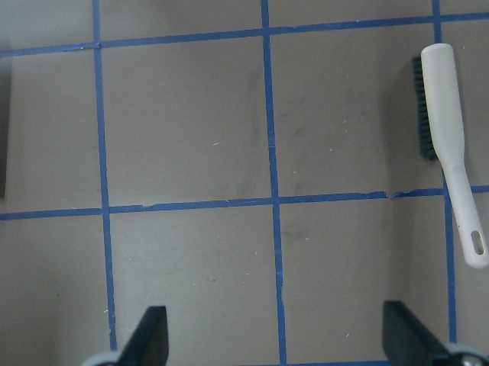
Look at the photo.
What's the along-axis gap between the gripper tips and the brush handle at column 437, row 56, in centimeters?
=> 29.5 centimeters
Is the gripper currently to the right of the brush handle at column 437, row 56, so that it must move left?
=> nope
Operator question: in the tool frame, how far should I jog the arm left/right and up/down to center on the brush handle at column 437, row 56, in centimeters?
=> 22.0 centimeters to the right, 18.5 centimeters up
